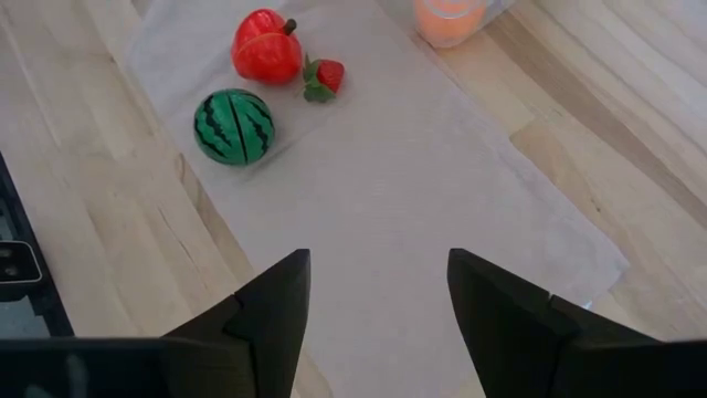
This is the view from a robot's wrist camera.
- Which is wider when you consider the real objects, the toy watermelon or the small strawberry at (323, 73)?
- the toy watermelon
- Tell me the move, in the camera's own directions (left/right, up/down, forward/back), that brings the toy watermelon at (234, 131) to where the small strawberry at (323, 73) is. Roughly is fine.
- 6 cm right, 5 cm up and 3 cm forward
